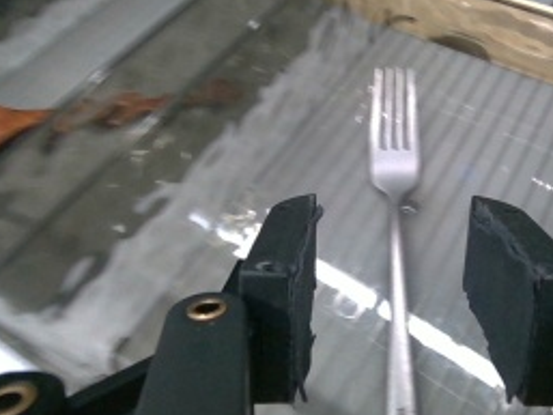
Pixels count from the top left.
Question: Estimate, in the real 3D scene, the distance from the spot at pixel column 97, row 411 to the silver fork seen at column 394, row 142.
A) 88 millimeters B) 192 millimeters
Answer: B)

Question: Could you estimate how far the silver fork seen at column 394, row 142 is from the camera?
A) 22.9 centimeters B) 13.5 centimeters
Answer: A)

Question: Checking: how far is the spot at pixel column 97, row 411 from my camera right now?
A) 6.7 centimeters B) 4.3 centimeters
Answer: A)

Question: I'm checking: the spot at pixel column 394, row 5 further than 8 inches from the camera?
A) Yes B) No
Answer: A)

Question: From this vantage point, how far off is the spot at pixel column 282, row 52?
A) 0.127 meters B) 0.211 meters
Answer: B)

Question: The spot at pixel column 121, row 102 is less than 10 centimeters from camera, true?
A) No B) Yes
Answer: A)

